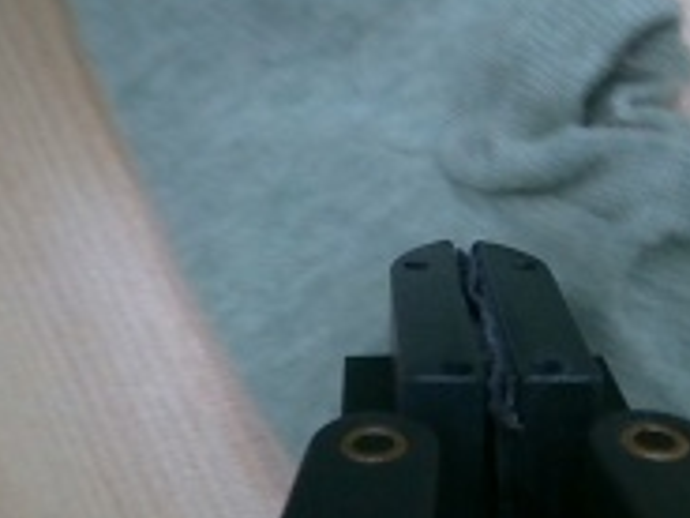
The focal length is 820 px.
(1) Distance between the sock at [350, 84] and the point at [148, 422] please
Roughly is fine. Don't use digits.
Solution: Six centimetres.
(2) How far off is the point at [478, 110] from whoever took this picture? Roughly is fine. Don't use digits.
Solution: Twelve centimetres.
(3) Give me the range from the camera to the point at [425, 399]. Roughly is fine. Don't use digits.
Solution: Seven centimetres.
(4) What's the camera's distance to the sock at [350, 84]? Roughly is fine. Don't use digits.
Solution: Thirteen centimetres.
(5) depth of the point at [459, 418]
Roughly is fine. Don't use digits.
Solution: Seven centimetres.
